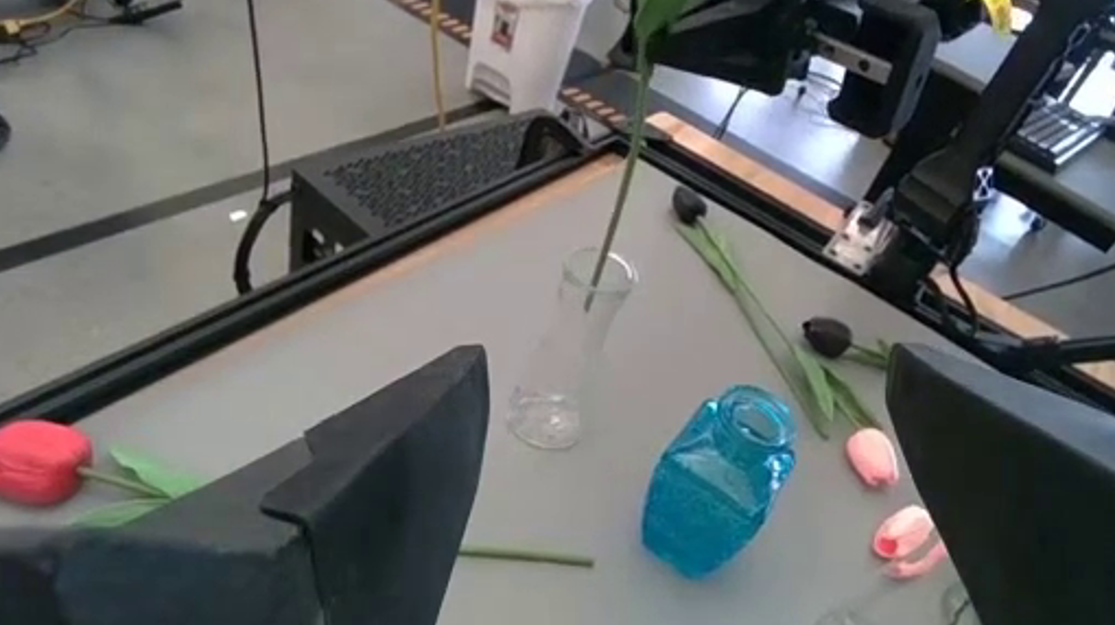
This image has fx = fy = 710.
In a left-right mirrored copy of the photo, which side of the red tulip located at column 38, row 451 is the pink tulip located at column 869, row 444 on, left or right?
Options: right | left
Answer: left
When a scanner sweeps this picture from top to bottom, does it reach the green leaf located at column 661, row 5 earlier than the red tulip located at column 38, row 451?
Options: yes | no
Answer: yes
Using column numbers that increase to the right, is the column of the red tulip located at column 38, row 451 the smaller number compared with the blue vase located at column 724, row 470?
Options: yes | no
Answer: yes
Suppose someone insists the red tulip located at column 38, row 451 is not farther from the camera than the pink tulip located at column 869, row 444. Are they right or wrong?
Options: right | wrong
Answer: right
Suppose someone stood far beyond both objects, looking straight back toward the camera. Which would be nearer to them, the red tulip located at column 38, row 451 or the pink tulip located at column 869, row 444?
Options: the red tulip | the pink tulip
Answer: the pink tulip
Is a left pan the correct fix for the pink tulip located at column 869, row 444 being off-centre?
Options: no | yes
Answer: no
